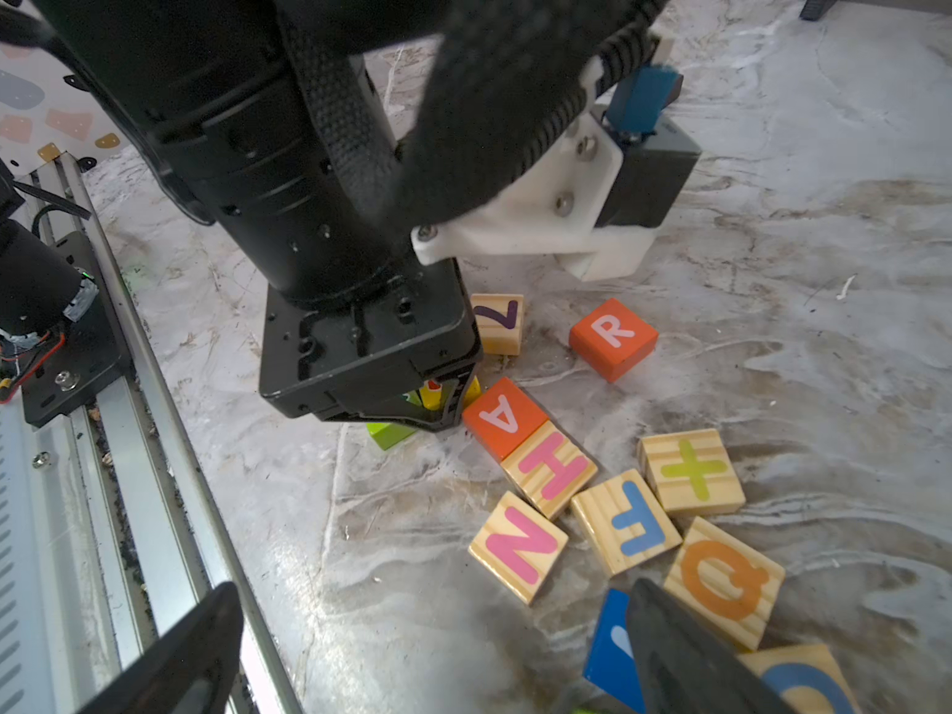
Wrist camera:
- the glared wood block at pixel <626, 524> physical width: 1.2 inches.
